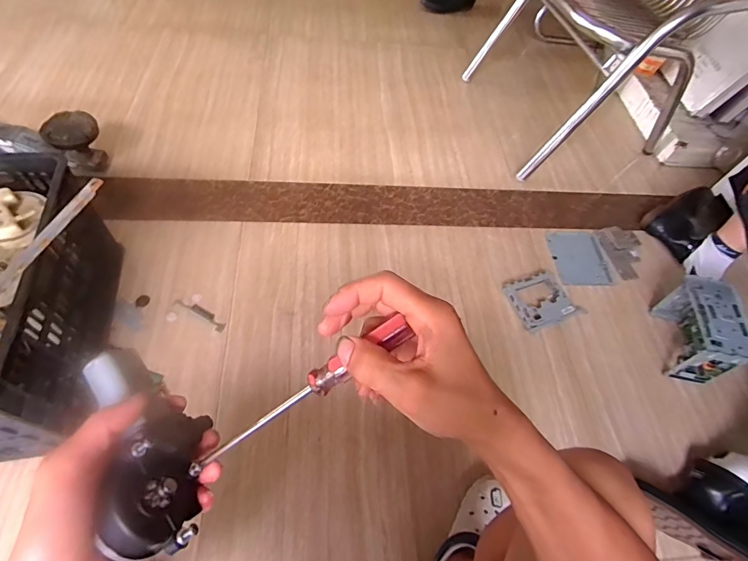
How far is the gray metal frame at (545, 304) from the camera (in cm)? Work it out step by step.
Edge pixels: (524, 277), (553, 325)
Actual size ≈ 13.6 cm
Size in the image = √((553 - 524)² + (325 - 277)²) = 56 px
Focal length ≈ 410 px
Depth = focal length × actual size / size in the image = 410 × 13.6 / 56 = 99.6 cm
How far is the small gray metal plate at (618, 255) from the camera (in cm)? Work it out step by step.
Edge pixels: (605, 228), (636, 279)
Actual size ≈ 16.0 cm
Size in the image = √((636 - 605)² + (279 - 228)²) = 60 px
Depth = focal length × actual size / size in the image = 410 × 16.0 / 60 = 109.3 cm
